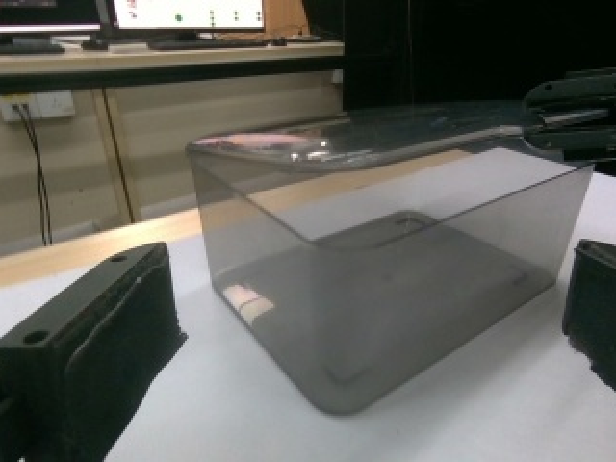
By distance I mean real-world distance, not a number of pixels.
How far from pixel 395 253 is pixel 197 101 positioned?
1435 mm

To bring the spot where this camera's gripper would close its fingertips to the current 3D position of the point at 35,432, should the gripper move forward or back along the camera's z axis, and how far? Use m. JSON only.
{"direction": "back", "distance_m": 0.052}

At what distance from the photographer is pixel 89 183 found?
1348 mm

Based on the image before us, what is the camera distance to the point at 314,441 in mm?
198

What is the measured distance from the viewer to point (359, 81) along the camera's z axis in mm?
1408

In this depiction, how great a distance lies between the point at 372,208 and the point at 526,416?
0.760 feet

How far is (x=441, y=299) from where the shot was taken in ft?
0.700

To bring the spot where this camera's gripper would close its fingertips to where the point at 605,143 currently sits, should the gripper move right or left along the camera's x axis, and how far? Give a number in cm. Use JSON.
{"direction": "right", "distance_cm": 12.3}

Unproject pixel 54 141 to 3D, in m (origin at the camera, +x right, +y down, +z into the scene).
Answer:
(-0.731, -0.259, 1.238)

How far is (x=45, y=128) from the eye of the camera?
120.8cm

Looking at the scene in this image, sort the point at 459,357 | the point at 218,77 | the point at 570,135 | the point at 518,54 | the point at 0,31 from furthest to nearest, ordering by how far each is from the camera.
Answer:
the point at 0,31
the point at 518,54
the point at 218,77
the point at 459,357
the point at 570,135

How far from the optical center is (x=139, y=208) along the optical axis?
1.486m

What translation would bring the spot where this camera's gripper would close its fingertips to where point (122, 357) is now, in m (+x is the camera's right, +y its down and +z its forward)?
(-0.047, 0.014, -0.040)

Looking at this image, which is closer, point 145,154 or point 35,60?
point 35,60

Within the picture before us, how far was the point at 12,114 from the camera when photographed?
113.9cm

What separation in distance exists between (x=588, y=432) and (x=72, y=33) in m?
1.746

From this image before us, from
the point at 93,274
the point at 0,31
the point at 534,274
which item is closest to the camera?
the point at 93,274

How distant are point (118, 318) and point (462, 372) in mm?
211

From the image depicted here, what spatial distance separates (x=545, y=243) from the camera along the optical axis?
26.4cm

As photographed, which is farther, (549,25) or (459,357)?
(549,25)

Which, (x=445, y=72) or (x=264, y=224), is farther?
(x=445, y=72)

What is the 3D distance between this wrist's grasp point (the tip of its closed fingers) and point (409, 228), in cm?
28.9

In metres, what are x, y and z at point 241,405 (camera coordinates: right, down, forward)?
(-0.034, 0.090, 0.217)

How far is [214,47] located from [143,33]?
10.32 inches

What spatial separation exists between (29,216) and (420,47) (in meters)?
1.326

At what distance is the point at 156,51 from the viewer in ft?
4.705

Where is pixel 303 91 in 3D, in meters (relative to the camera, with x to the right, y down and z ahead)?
(-0.017, -0.569, 1.705)
